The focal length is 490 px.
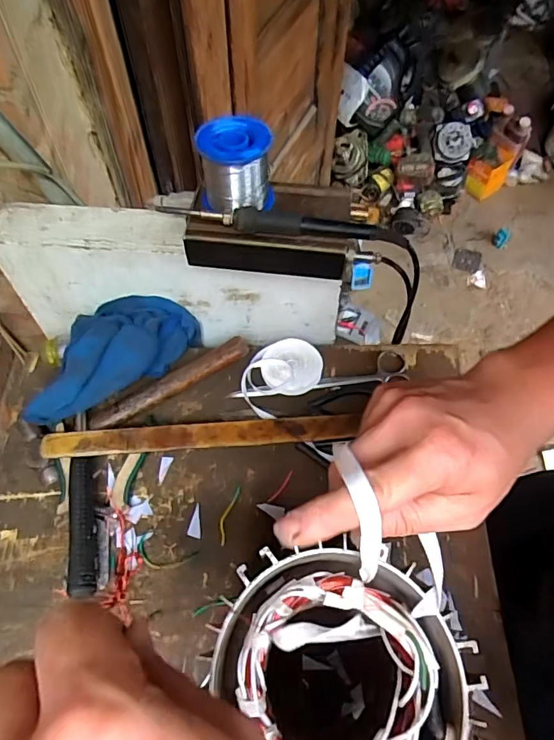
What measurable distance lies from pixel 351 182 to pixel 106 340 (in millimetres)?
1186

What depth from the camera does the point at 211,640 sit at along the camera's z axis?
1.350 ft

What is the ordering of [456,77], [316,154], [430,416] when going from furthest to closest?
[456,77]
[316,154]
[430,416]

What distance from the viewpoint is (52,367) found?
0.52 meters

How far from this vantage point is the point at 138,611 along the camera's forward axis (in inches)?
16.72

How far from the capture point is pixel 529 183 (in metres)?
1.48

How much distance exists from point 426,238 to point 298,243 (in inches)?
47.77

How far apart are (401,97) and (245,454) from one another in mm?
1236

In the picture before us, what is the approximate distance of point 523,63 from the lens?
1.50m

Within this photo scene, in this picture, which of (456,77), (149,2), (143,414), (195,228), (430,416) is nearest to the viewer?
(430,416)

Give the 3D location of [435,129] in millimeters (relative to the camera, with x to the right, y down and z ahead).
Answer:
(441, -668, 1376)

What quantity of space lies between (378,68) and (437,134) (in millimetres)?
252

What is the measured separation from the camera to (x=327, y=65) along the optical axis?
987mm

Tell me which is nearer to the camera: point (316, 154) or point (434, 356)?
point (434, 356)

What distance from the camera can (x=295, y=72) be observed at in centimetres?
86.8

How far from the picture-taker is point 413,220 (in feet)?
4.81

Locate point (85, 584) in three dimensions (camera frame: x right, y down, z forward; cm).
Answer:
(-15.3, 17.1, 39.5)

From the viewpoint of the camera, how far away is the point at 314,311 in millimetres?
539

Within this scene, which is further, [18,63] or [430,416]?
[18,63]

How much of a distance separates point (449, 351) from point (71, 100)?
0.53 meters

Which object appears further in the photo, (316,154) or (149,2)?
(316,154)

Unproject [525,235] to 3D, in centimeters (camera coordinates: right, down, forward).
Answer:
(72.6, -39.2, 144.4)
